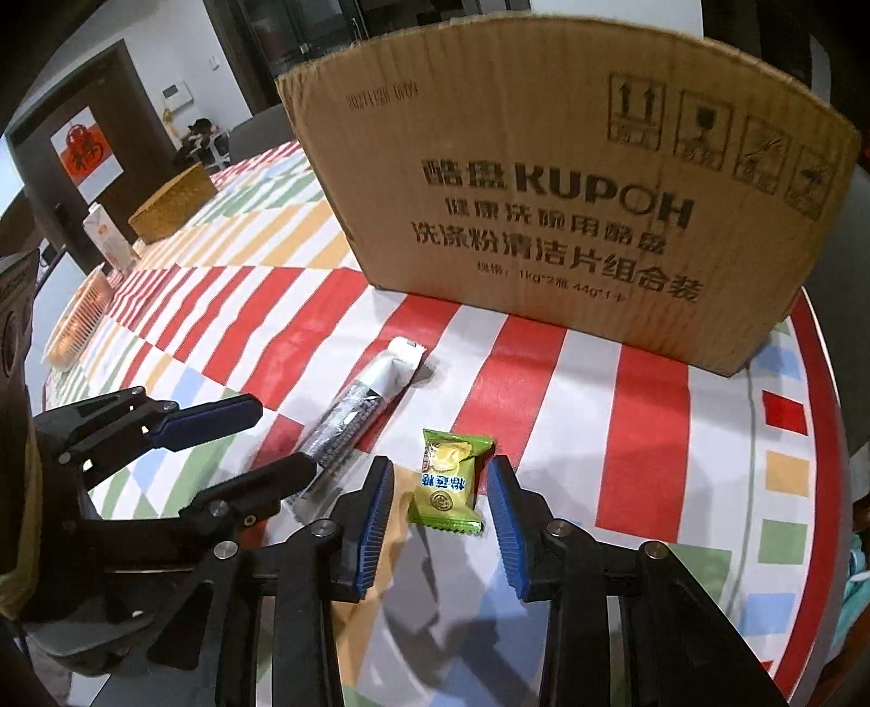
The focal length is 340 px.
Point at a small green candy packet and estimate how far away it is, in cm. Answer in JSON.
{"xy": [442, 502], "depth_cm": 12.6}
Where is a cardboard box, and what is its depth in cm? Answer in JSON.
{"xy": [645, 187], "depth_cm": 8.2}
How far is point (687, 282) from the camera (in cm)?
10.2
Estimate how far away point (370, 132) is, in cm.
10.7
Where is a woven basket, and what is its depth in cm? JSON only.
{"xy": [185, 192], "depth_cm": 47.1}
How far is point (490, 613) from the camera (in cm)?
10.7
